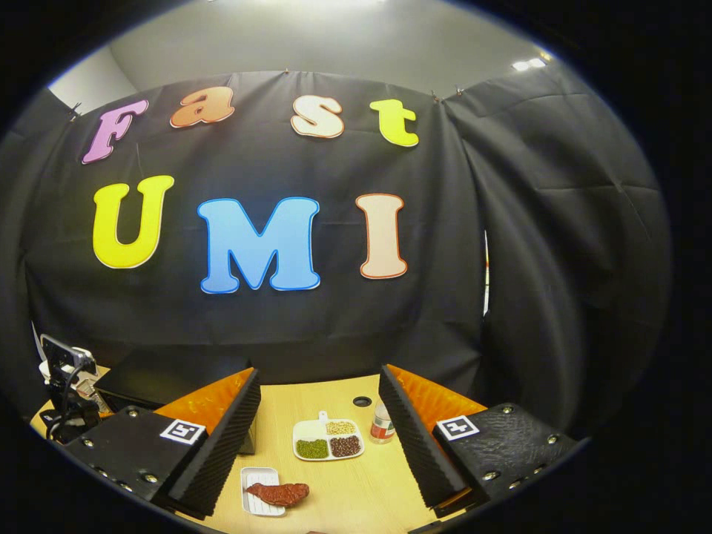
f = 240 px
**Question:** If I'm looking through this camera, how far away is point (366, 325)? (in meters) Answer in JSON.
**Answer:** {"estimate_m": 0.70}

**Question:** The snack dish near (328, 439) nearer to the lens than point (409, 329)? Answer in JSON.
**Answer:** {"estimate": true}

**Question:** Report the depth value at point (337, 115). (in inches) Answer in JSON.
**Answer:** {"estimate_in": 26}

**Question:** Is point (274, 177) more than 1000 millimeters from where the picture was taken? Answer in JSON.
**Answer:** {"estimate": false}

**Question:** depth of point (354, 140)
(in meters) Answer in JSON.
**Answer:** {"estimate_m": 0.68}

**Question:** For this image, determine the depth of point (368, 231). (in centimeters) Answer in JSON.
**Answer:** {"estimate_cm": 69}

